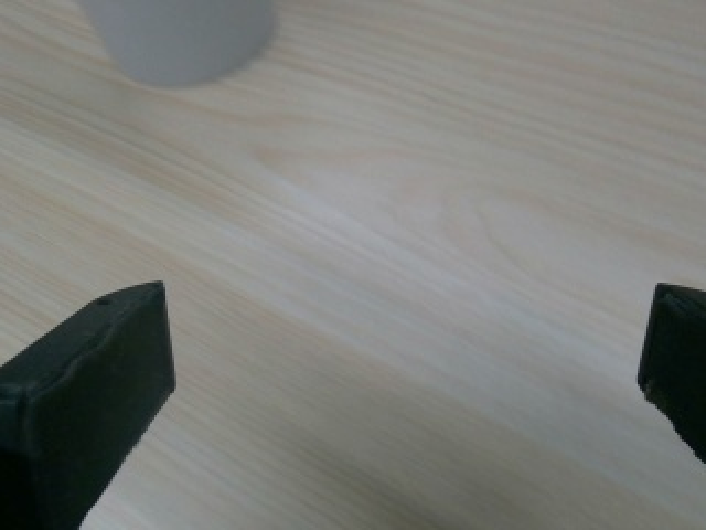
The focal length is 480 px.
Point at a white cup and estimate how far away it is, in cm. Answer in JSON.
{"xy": [177, 40], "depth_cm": 19.7}
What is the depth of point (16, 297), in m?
0.167
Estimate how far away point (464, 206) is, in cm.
17.6
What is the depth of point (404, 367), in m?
0.149
